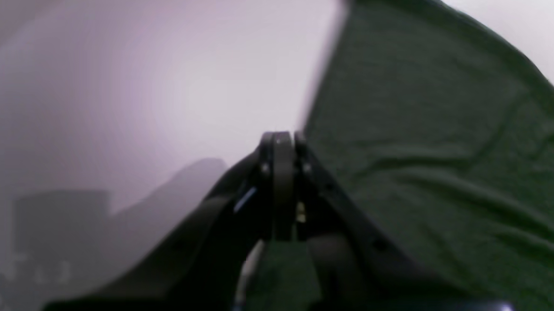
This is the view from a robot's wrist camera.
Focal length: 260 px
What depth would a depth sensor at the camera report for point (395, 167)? 19.7 cm
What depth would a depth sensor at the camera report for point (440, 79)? 21.9 cm
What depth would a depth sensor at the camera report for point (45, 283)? 15.2 cm
